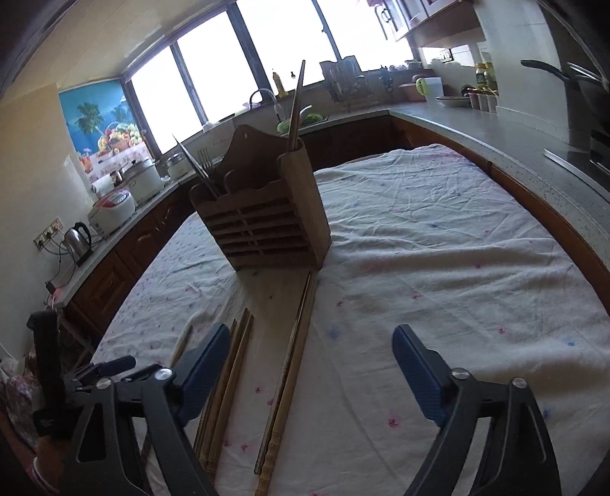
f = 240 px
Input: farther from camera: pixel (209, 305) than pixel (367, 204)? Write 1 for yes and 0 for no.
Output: 0
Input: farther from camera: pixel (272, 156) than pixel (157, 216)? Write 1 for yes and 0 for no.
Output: 0
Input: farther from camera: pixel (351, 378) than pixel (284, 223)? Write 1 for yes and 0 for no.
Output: 0
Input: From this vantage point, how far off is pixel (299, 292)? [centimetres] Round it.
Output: Around 26 cm
